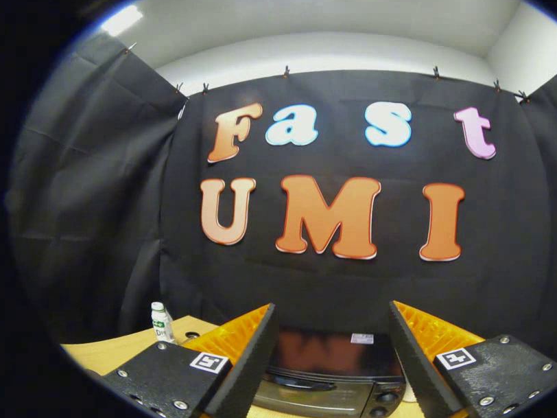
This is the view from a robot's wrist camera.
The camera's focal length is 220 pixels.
Estimate depth: the small white bottle at pixel [160, 322].

Roughly 44.2 centimeters.

At what distance from the camera does the spot at [174, 162] appear?

The camera is 101.0 centimeters from the spot at [174, 162].

distance camera the spot at [315, 113]

Depth: 82.2 centimeters.

What's the depth to the dark toaster oven at pixel [330, 377]?

Looks like 35.7 centimeters.

